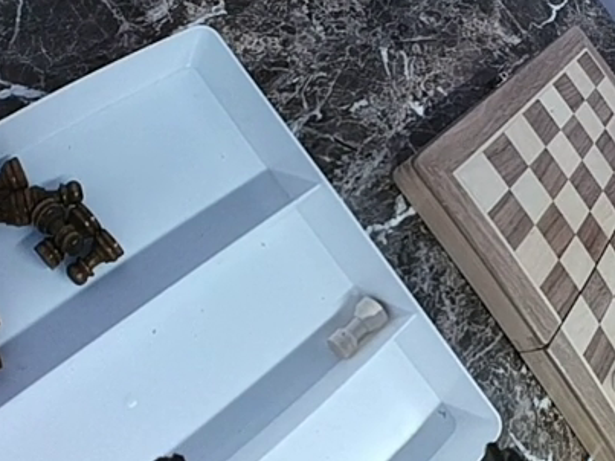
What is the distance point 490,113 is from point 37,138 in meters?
0.280

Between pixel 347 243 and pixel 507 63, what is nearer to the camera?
pixel 347 243

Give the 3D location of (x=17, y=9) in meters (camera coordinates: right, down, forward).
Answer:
(-0.167, -0.123, 0.250)

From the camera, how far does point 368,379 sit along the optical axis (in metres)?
0.269

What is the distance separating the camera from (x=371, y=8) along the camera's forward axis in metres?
0.355

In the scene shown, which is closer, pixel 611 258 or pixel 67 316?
pixel 67 316

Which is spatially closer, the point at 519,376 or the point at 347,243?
the point at 347,243

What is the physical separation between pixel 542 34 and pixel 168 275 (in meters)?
0.407

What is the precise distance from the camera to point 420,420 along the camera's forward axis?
274 mm

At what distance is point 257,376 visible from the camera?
0.249m

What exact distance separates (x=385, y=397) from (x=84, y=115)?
215 millimetres

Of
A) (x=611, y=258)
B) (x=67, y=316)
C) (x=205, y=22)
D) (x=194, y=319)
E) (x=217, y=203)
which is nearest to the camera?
(x=67, y=316)

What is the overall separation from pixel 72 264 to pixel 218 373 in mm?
85

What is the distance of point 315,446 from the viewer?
248 millimetres

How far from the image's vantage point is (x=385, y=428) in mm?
265

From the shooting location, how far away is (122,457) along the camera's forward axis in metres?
0.213

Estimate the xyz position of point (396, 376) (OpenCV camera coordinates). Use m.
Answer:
(0.048, 0.080, 0.276)

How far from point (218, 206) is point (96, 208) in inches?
2.45

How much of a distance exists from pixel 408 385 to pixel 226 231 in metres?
0.129

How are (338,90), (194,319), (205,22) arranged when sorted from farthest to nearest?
(338,90)
(205,22)
(194,319)

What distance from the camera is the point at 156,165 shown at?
0.844ft

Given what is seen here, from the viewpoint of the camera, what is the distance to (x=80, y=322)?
0.731 ft

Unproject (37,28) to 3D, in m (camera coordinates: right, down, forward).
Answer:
(-0.153, -0.111, 0.252)
